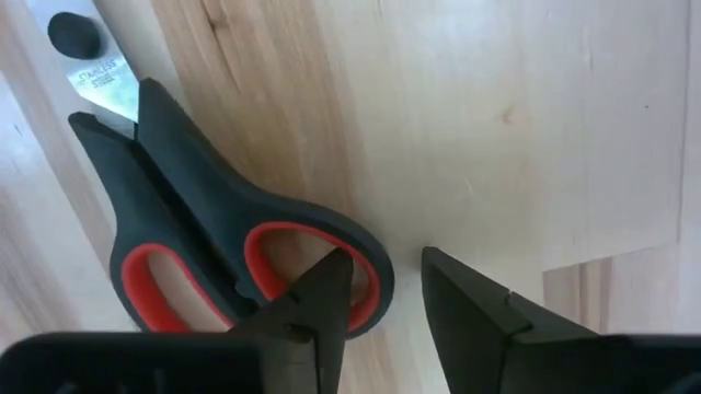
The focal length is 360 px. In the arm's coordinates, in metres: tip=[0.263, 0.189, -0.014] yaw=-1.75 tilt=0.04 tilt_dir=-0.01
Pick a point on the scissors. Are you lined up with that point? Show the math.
Scissors: at (219, 236)
Going straight down, the gripper lands at: (386, 259)
Gap right in the image ≈ -0.046 m
Gap up in the image ≈ 0.012 m
Image right, in the arm's axes = (cos(yaw), sin(yaw)) = (cos(-1.75), sin(-1.75)) = (-0.178, -0.984)
Image up, in the arm's axes = (-sin(yaw), cos(yaw)) = (0.984, -0.178)
Move = gap right × image right + gap up × image up = -0.046 × (-0.178, -0.984) + 0.012 × (0.984, -0.178) = (0.020, 0.043) m
Target = tip + move = (0.263, 0.189) + (0.020, 0.043) = (0.283, 0.232) m
Length of the move = √(0.020² + 0.043²) = 0.047 m
Lined up (within 0.02 m)? 0.047 ≥ 0.02, so no
